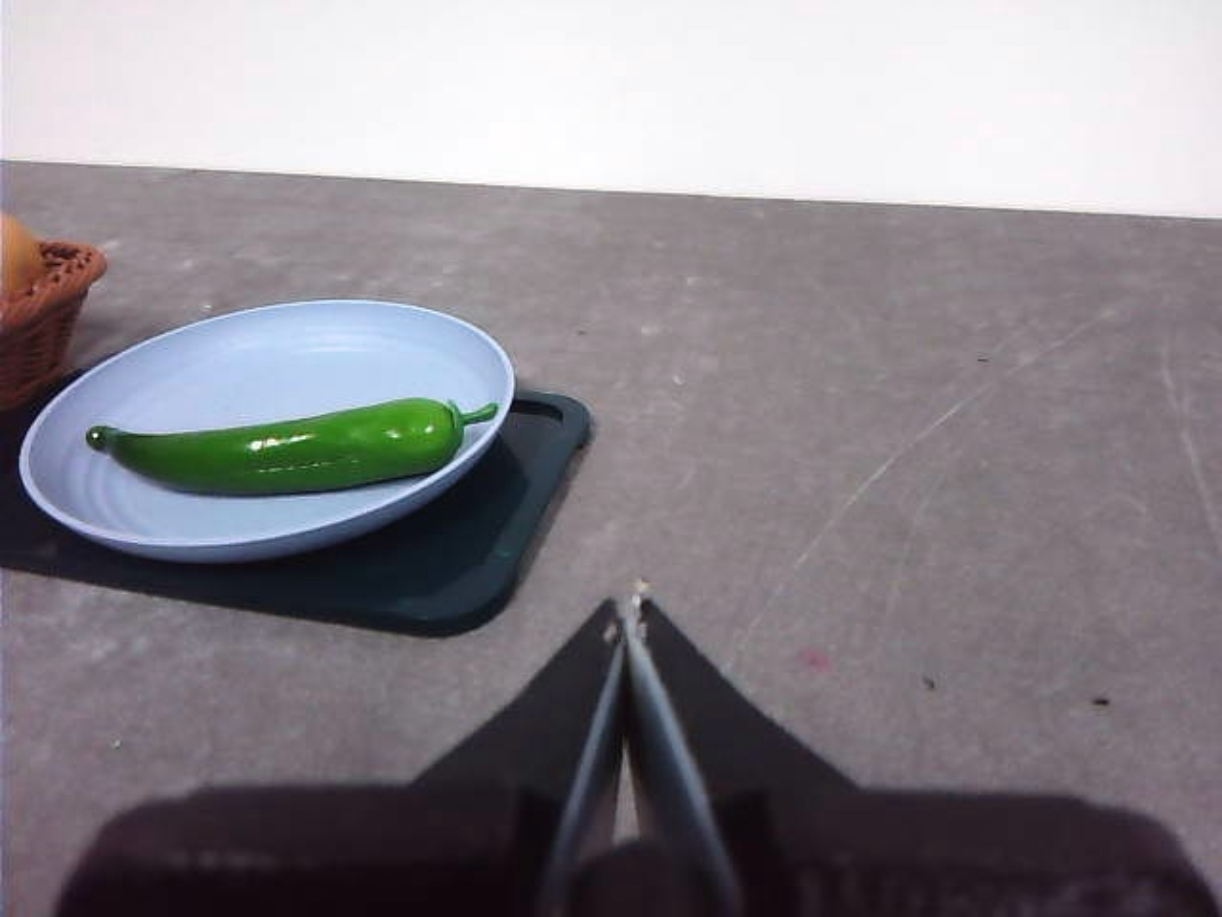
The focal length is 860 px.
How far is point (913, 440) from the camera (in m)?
0.404
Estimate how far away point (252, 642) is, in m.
0.297
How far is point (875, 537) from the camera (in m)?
0.345
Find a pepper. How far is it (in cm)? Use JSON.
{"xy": [289, 446], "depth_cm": 34.6}
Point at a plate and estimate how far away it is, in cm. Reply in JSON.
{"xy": [289, 344], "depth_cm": 45.1}
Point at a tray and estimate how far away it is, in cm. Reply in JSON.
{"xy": [480, 554], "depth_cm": 33.0}
